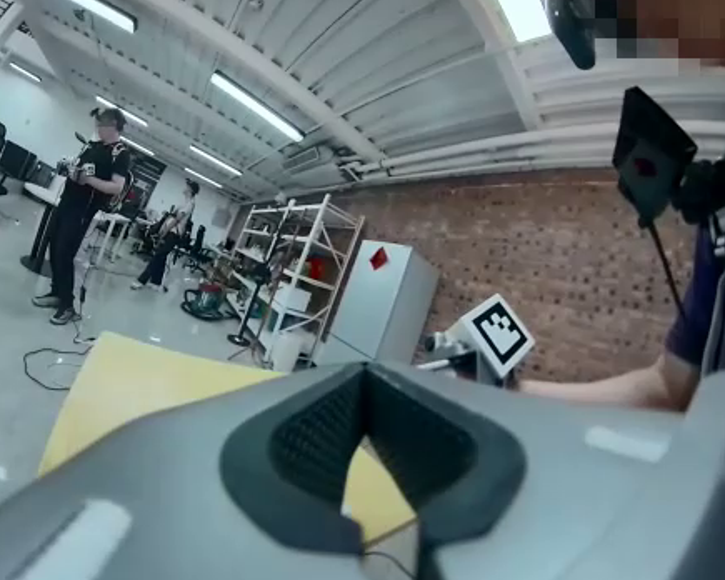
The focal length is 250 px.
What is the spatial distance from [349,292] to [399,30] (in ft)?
6.633

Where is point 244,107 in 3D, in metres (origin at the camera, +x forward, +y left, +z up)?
(2.669, 1.653, 2.437)

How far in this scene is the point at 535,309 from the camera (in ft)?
5.179

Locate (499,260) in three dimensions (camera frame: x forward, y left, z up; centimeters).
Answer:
(183.4, -107.1, 19.9)

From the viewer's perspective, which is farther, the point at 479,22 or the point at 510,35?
the point at 510,35

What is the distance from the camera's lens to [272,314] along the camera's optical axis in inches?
113.60

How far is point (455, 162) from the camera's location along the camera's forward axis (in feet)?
6.574

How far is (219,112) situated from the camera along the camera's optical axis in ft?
9.582

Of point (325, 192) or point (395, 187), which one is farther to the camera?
point (325, 192)

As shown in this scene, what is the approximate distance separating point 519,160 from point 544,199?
376 millimetres

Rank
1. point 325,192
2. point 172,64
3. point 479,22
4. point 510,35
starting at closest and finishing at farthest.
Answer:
point 479,22, point 510,35, point 172,64, point 325,192

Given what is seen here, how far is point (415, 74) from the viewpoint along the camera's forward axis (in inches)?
60.86

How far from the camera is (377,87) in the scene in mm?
1820

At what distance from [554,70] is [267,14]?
2256 mm

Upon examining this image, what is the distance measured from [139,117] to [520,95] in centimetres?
569.5

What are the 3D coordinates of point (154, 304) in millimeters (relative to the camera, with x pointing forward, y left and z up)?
(2551, 2478, -271)

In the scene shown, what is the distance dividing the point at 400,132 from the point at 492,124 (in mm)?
1005

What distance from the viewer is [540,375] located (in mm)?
1472

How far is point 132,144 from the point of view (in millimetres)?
3699

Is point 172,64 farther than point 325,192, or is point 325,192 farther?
point 325,192

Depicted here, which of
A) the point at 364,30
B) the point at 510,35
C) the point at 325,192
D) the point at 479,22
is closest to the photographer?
the point at 479,22

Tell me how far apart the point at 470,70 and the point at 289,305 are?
275.3 cm

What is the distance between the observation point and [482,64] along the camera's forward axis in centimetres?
126.1
